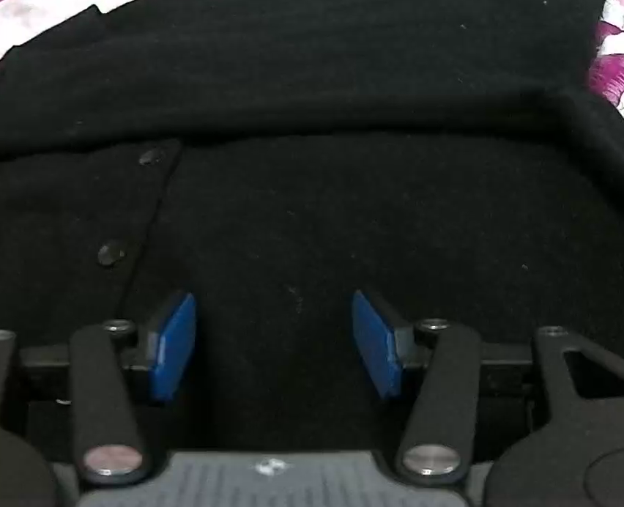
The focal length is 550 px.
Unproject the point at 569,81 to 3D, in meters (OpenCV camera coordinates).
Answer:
(0.111, -0.069, 0.205)

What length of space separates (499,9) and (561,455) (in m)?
0.258

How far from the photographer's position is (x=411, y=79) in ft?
0.751

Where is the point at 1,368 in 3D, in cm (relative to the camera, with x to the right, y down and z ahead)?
(-4.8, 2.0, 7.4)

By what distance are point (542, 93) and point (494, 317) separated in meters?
0.095

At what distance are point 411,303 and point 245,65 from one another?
6.68 inches

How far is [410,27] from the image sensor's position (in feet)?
0.860

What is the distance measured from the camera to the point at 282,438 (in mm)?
141

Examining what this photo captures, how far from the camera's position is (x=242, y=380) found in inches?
6.08

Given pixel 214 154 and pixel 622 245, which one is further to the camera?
pixel 214 154

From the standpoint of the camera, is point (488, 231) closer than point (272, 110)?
Yes

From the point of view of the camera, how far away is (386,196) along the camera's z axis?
7.64 inches

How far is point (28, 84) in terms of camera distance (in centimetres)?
31.8

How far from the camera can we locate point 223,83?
0.265 metres

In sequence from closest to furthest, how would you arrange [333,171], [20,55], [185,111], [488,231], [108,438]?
1. [108,438]
2. [488,231]
3. [333,171]
4. [185,111]
5. [20,55]

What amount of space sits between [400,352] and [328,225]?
9.8 centimetres

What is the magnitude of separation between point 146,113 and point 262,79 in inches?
2.40

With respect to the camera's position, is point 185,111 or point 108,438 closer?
point 108,438

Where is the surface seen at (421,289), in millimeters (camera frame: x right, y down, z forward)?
(34, 12, 168)

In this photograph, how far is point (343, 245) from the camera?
0.184m

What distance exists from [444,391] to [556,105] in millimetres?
154

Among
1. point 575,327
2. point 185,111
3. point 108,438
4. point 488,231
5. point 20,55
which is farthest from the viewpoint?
point 20,55

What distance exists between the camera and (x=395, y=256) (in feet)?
0.584
